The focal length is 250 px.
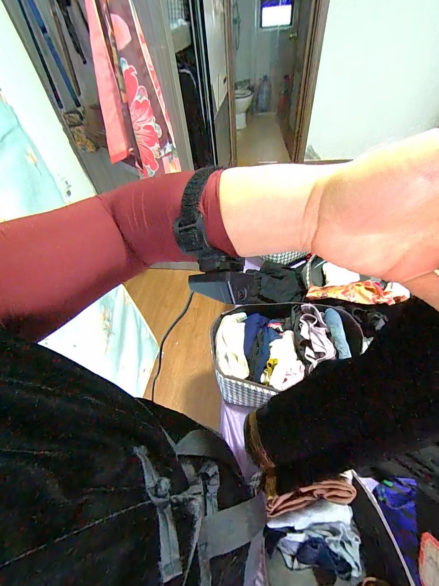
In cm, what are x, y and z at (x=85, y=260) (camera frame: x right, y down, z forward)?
(-13.6, -3.2, 25.9)

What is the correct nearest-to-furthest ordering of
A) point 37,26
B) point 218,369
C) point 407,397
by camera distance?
point 407,397 < point 218,369 < point 37,26

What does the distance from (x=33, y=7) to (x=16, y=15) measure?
0.365ft

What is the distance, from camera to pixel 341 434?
0.48 m

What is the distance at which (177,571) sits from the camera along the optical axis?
0.15 m

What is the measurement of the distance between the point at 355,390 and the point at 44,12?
1.70m

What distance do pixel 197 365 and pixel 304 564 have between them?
3.202 feet

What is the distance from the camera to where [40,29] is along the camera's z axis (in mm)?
1104

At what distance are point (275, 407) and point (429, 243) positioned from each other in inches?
19.82

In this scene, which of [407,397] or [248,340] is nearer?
[407,397]

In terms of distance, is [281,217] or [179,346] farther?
[179,346]

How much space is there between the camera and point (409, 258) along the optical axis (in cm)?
16.4

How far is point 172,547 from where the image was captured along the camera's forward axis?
0.16 metres

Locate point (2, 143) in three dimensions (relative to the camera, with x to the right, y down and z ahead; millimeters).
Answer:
(-429, -292, 520)

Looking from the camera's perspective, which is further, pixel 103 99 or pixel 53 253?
pixel 103 99

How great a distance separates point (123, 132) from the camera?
1215 millimetres

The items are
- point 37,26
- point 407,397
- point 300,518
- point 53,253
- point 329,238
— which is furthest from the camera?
point 37,26

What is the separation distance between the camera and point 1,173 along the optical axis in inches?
20.73

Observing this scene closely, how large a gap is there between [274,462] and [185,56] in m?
2.29

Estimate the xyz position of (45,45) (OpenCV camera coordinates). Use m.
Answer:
(-0.735, -1.041, 1.135)

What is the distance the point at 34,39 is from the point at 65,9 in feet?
0.77

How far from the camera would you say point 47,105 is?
1318mm

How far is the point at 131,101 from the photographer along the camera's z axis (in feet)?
3.55
